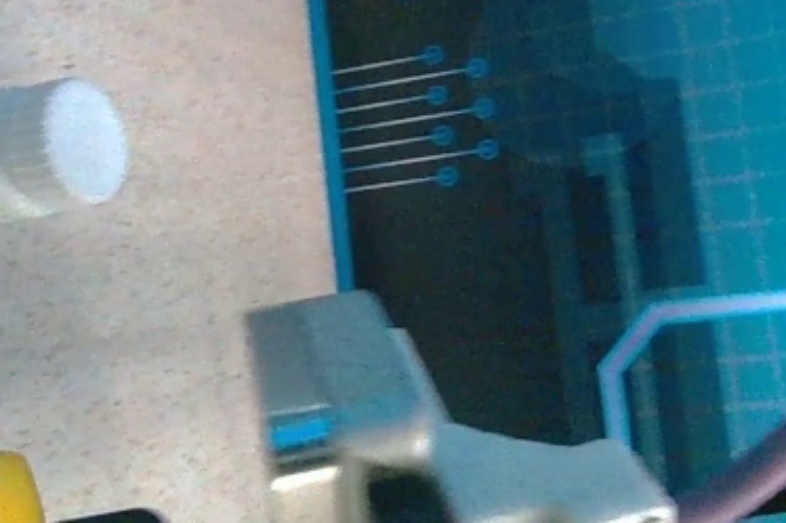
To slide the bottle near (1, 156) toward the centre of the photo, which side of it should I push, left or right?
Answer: Left
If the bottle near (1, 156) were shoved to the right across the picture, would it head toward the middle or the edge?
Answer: The middle
